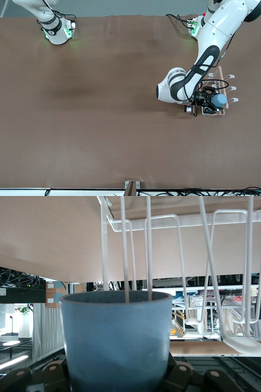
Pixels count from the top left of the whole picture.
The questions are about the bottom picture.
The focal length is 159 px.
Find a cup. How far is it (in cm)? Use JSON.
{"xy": [116, 339], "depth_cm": 7.8}
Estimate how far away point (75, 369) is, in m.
0.089
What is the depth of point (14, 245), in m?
0.321
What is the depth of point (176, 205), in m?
0.202
